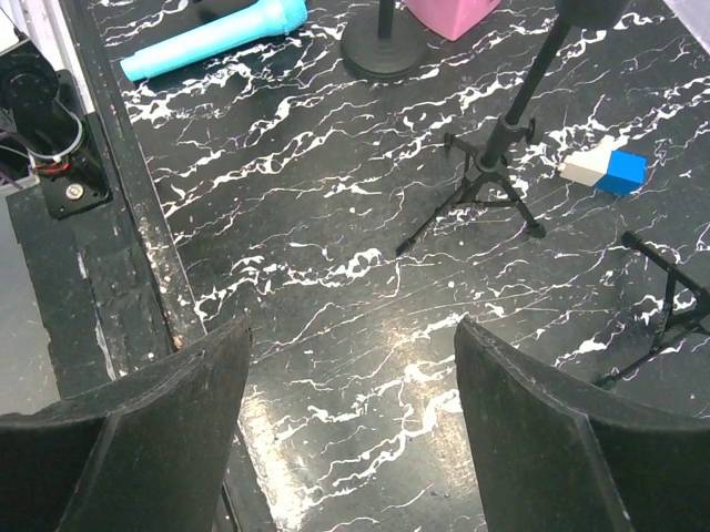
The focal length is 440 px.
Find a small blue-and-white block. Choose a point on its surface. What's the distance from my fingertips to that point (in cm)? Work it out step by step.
Where the fingertips would meet: pixel (351, 328), depth ≈ 14.9 cm
Small blue-and-white block: pixel (612, 171), depth ≈ 46.7 cm
Ahead = object depth - fingertip depth = 46.7 - 14.9 = 31.8 cm
Right of the fingertips ≈ 28.1 cm
Down from the fingertips ≈ -12.7 cm
Distance = √(ahead² + right² + down²) = √(31.8² + 28.1² + (-12.7)²) = 44.3 cm
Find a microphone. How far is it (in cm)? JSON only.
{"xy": [223, 33], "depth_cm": 52.7}
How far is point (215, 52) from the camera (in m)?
0.539
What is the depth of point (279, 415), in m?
0.429
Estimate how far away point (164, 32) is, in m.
0.564
